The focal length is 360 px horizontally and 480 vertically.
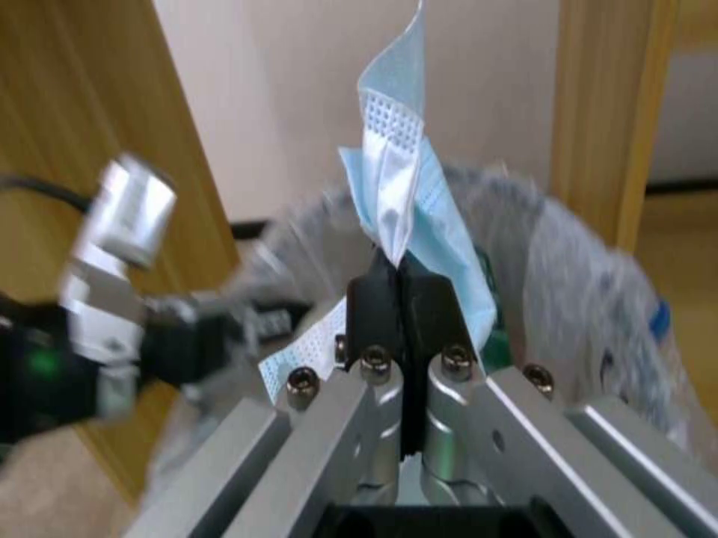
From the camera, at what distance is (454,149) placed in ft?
2.767

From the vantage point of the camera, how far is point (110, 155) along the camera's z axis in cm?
53.2

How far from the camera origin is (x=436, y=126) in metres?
0.827
